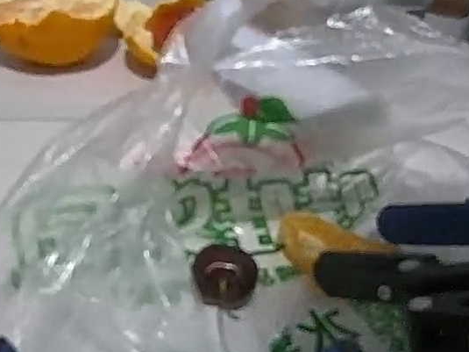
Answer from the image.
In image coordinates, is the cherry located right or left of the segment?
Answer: left
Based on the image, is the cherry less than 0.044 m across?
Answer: yes
